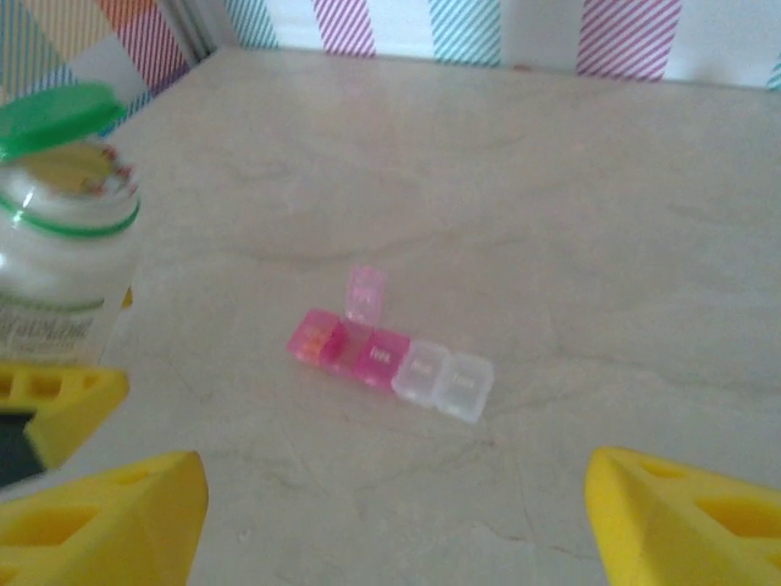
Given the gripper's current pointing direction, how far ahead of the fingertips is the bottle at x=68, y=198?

64 mm

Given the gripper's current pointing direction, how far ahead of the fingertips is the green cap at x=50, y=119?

68 mm

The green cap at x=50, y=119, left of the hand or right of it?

left

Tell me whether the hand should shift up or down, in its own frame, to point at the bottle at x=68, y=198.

up

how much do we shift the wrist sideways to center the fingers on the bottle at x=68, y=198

left 91 mm

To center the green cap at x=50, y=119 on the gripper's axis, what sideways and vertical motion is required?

left 92 mm, then up 58 mm

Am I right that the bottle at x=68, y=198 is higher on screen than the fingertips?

yes

